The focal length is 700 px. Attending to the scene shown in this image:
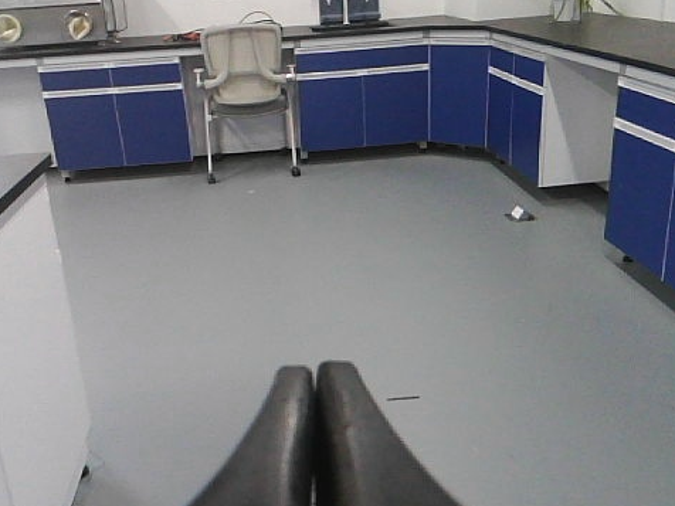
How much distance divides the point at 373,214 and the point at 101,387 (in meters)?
1.664

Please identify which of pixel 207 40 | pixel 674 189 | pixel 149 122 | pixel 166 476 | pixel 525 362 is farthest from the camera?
pixel 149 122

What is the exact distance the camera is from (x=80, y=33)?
397.4cm

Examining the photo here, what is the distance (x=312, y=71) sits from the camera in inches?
161.16

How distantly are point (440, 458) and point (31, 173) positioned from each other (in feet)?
3.654

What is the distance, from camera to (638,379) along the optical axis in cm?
194.8

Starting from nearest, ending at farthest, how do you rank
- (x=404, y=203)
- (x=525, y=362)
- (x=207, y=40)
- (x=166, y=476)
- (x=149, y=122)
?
(x=166, y=476)
(x=525, y=362)
(x=404, y=203)
(x=207, y=40)
(x=149, y=122)

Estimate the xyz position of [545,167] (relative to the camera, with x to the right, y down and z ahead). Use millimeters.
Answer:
(976, -402, 3337)

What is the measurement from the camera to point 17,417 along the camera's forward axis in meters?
1.253

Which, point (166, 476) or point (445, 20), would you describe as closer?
point (166, 476)

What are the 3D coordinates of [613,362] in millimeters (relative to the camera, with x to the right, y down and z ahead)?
(780, 309, 2035)

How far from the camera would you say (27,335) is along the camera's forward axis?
1.334 meters

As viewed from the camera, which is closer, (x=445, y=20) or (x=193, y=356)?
(x=193, y=356)

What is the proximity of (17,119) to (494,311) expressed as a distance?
3318mm

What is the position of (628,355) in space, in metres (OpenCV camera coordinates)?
(0.838, 0.294, 2.070)

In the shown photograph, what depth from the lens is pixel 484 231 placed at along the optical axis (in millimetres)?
3049

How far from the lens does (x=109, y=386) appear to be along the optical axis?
2043mm

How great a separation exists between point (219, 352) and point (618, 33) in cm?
221.0

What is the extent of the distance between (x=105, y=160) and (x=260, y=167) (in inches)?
36.24

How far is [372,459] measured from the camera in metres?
0.086

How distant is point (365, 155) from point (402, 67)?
24.05 inches

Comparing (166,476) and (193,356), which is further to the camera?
(193,356)

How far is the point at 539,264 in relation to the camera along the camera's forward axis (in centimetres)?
270.3
